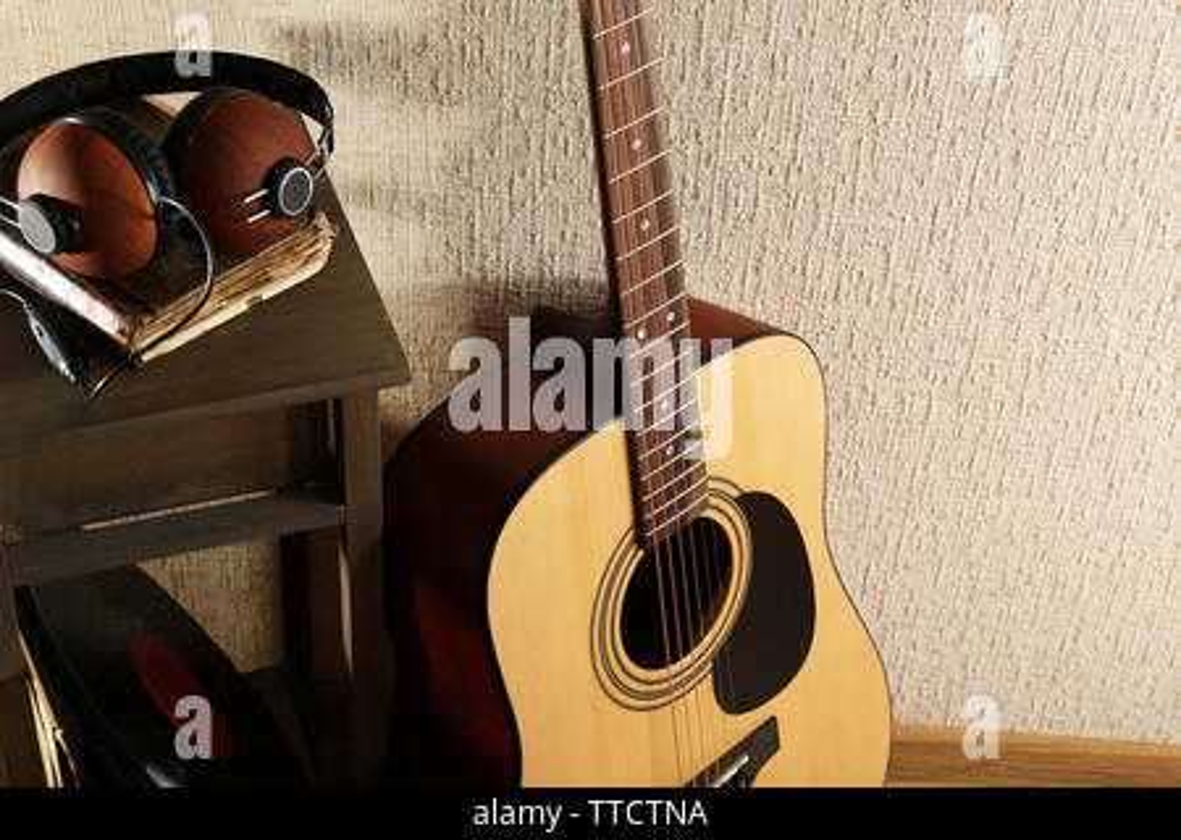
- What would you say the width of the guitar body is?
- 0.39 metres
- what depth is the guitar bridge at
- 1.58 metres
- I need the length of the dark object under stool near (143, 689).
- 0.28 metres
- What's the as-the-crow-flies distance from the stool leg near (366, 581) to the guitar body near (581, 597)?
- 0.17 metres
